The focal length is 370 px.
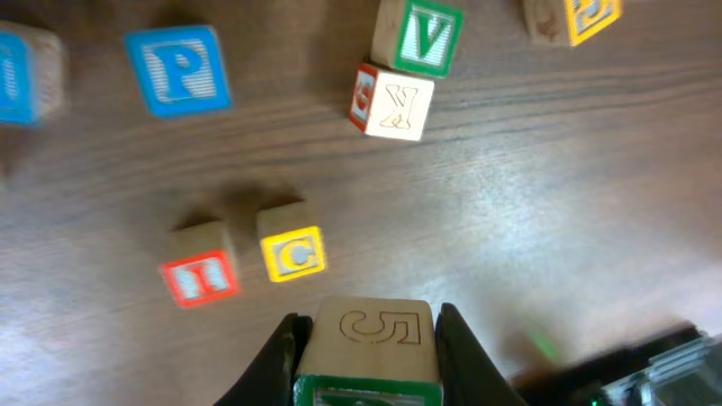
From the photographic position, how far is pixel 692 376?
0.45 meters

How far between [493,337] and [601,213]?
146mm

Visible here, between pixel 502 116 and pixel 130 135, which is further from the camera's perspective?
pixel 502 116

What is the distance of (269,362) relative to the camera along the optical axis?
7.2cm

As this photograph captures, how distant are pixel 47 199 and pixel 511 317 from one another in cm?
34.8

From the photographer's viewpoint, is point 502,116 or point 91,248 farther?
point 502,116

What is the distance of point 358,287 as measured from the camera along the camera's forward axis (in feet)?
0.85

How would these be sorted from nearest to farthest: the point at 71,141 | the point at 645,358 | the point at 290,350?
the point at 290,350 → the point at 71,141 → the point at 645,358

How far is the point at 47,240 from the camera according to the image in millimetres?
182

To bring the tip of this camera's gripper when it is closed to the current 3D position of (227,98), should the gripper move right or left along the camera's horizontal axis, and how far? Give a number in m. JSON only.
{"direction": "left", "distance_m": 0.054}

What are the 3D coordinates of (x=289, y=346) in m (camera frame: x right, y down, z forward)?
(-0.015, 0.030, 0.076)

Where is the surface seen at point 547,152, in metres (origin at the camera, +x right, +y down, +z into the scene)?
(0.132, -0.036, 0.259)

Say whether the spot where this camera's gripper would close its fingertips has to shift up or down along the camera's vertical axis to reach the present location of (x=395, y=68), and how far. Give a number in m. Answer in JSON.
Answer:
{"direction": "up", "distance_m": 0.096}

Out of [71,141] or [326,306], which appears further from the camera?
[71,141]

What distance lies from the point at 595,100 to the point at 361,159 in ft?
0.56

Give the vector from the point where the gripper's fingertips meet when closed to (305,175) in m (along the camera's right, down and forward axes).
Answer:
(-0.031, -0.050, 0.115)

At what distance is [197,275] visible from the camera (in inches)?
7.23

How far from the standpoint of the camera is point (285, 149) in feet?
0.65

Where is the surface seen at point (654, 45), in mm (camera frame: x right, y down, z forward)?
(199, -107, 246)

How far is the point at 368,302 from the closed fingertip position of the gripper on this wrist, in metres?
0.008

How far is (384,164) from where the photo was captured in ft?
0.73

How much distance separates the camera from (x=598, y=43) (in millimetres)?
231

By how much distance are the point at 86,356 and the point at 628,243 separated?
43.8cm

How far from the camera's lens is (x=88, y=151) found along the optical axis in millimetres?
170

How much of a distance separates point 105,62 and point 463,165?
0.655 ft

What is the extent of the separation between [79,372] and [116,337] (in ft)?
0.11

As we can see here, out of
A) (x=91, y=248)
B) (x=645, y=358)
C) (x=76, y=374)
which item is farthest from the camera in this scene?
(x=645, y=358)
